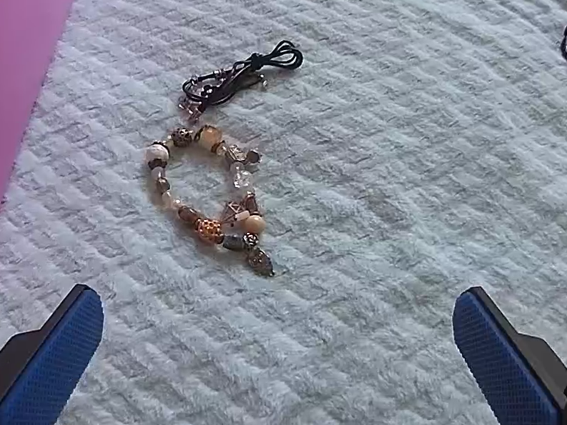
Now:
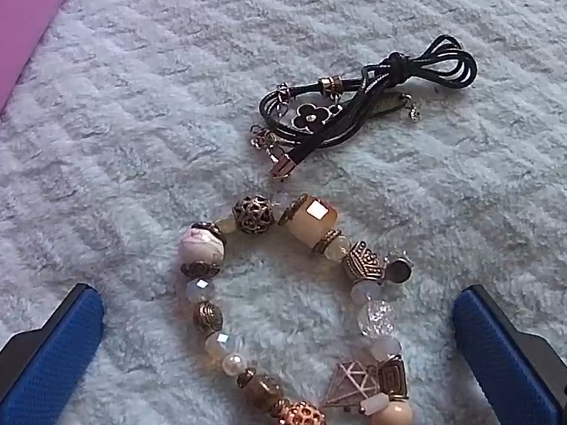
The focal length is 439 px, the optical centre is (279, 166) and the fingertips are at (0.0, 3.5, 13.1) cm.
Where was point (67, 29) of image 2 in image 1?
[66, 52]
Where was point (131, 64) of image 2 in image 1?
[110, 71]
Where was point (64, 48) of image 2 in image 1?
[67, 63]
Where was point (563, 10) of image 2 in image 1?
[379, 13]
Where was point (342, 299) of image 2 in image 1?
[227, 173]
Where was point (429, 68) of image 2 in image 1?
[275, 60]
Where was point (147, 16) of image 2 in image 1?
[115, 42]
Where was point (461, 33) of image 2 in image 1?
[300, 37]
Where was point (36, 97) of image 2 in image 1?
[55, 92]
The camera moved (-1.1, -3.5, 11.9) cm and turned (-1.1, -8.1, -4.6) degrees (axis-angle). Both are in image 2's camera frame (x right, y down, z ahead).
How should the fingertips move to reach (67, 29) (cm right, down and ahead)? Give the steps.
Match in image 1: (66, 52)
Lens distortion: too large to triangulate
Depth by eye ≈ 16.2 cm
Right of the camera ≈ -8.9 cm
Down from the camera ≈ -5.7 cm
Offset = (right, down, depth) - fingertips = (-8.9, -5.7, 16.2) - (0.0, 3.5, 13.1) = (-8.9, -9.2, 3.1) cm
If I closed now, would that point be between the fingertips? no
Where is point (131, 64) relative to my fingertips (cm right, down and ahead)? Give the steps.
Match in image 1: (110, 71)
Lens distortion: too large to triangulate
Depth by eye ≈ 14.8 cm
Right of the camera ≈ -5.3 cm
Down from the camera ≈ -3.7 cm
Offset = (right, down, depth) - fingertips = (-5.3, -3.7, 14.8) - (0.0, 3.5, 13.1) = (-5.3, -7.2, 1.7) cm
If I closed now, would that point be between the fingertips? no
